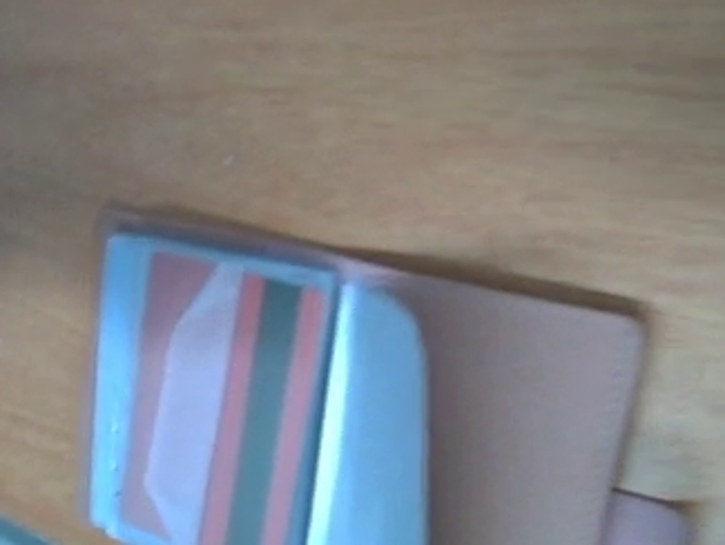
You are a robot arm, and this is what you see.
Q: how far away is the point at (324, 474) from the camera in this shot
A: 23.0 cm.
Q: depth from camera for the point at (197, 374)
A: 23.8 cm.
Q: Which is further into the scene, the point at (215, 403) or the point at (630, 21)?
A: The point at (215, 403).
Q: From where this photo was taken, how far away is the point at (32, 389)?
A: 29.0 cm.
Q: For my depth test, please say which of the point at (50, 311) and the point at (688, 387) is the farther object.
A: The point at (50, 311).
Q: For the log: distance between the point at (50, 311) and the point at (630, 21)?
A: 19.2 cm.
Q: How far is it from the point at (197, 374) over to the point at (215, 403)?
A: 0.9 cm.
